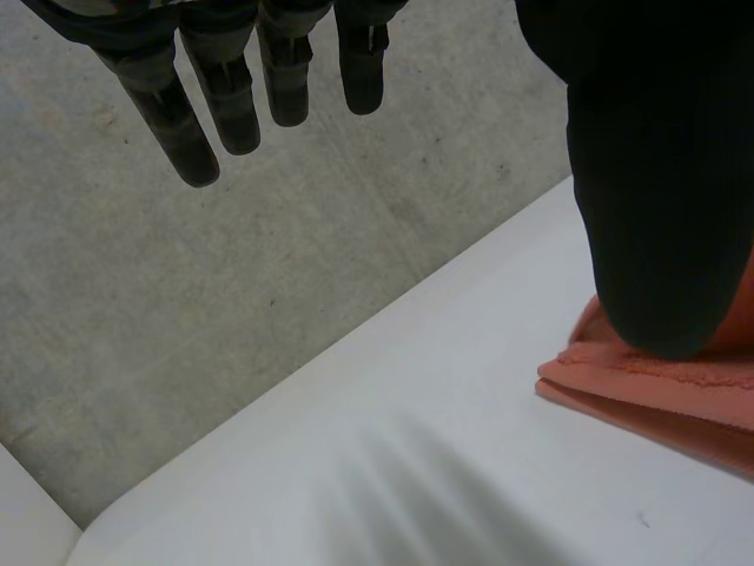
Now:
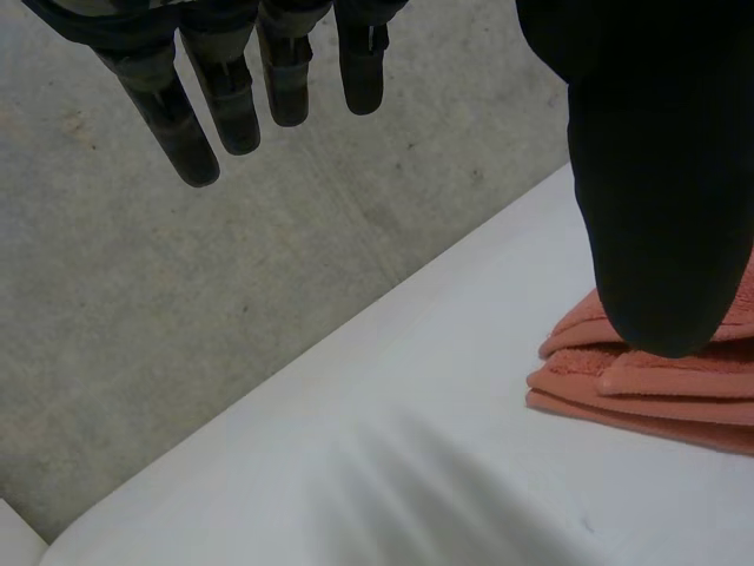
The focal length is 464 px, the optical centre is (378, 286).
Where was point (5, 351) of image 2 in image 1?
[41, 342]
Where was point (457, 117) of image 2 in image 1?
[484, 111]
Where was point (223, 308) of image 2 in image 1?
[250, 301]
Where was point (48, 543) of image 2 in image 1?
[82, 529]
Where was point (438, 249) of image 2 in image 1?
[464, 244]
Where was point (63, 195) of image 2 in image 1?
[96, 188]
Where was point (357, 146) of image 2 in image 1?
[384, 141]
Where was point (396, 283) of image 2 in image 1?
[421, 278]
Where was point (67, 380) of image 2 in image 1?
[100, 370]
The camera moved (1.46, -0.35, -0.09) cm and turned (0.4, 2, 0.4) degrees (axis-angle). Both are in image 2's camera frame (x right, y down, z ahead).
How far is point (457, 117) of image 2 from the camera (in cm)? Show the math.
Match in image 1: (484, 111)
Lens distortion: small
Without the rotation = (484, 111) rotated by (-0.4, -2, -0.4) degrees = (466, 115)
Shift in x = 466 - 457 = 9 px, too small to triangulate
Depth ≈ 74.1 cm
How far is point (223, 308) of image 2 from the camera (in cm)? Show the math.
Match in image 1: (250, 301)
Lens distortion: small
Without the rotation = (250, 301) rotated by (-0.4, -2, -0.4) degrees = (232, 305)
Shift in x = 232 - 223 = 9 px, too small to triangulate
Depth ≈ 63.3 cm
